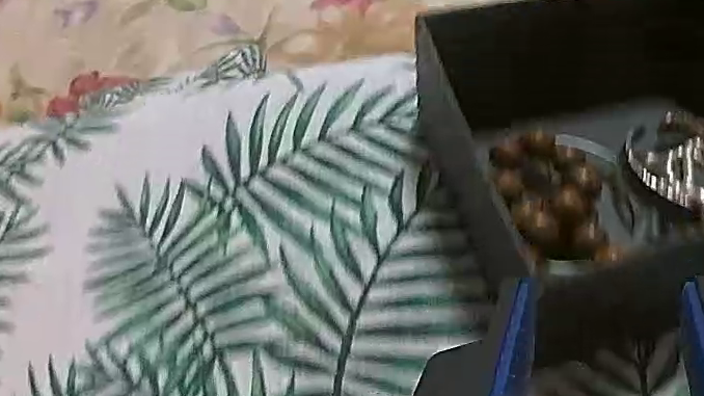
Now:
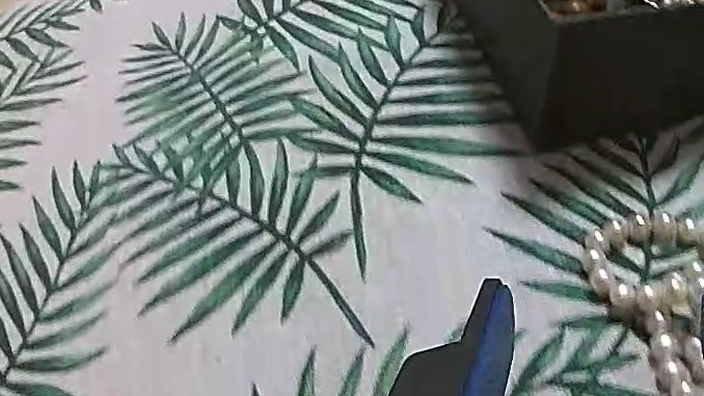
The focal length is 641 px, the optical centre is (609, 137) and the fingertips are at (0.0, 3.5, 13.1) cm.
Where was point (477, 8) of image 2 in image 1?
[457, 184]
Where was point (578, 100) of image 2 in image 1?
[568, 303]
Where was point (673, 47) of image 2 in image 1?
[671, 264]
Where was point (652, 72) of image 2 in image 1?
[652, 291]
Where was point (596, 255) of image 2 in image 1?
out of view
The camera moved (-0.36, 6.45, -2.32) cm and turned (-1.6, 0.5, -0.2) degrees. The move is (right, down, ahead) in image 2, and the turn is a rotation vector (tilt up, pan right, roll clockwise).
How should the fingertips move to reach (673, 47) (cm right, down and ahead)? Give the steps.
Same point in image 1: (671, 264)
Lens distortion: small
Without the rotation = (671, 264) rotated by (1.6, -0.5, 0.2) degrees = (665, 246)
Shift in y = 246 - 47 = 199 px
Pixels from centre = 246 - 137 = 109 px
Depth = (focal length * move down - pixels from centre * move ahead) / shift = (641 * 6.45 - 109 * (-2.32)) / 199 = (4134.45 - (-252.88)) / 199 = 4387.33 / 199 = 22.0 cm
Right of the camera = (x - centre x) * depth / focal length = (673 - 609) * 22.0 / 641 = 2.2 cm
Down from the camera = (y - centre y) * depth / focal length = (47 - 137) * 22.0 / 641 = -3.1 cm
From the fingertips = (right, down, depth) - fingertips = (2.2, -3.1, 22.0) - (0.0, 3.5, 13.1) = (2.2, -6.6, 8.9) cm
Is that point where the fingertips would close? no
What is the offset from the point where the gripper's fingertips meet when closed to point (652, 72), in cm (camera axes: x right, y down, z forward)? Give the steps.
Same point in image 1: (652, 291)
Lens distortion: small
Without the rotation = (652, 291) rotated by (1.6, -0.5, 0.2) degrees = (646, 272)
Shift in y = 272 - 72 = 200 px
Pixels from centre = 272 - 137 = 135 px
Depth = (focal length * move down - pixels from centre * move ahead) / shift = (641 * 6.45 - 135 * (-2.32)) / 200 = (4134.45 - (-313.2)) / 200 = 4447.65 / 200 = 22.2 cm
Right of the camera = (x - centre x) * depth / focal length = (652 - 609) * 22.2 / 641 = 1.5 cm
Down from the camera = (y - centre y) * depth / focal length = (72 - 137) * 22.2 / 641 = -2.3 cm
From the fingertips = (right, down, depth) - fingertips = (1.5, -2.3, 22.2) - (0.0, 3.5, 13.1) = (1.5, -5.8, 9.1) cm
Is that point where the fingertips would close? no
